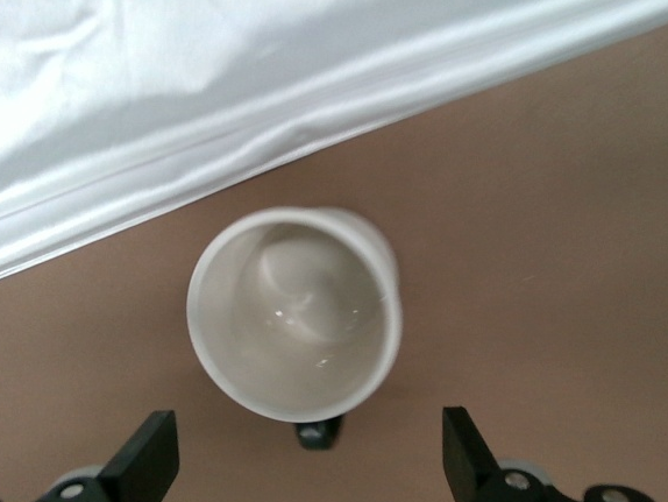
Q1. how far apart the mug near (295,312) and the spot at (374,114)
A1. 5.0 inches

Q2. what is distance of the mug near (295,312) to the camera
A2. 11.0 inches

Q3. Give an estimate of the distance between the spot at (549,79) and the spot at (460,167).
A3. 2.6 inches

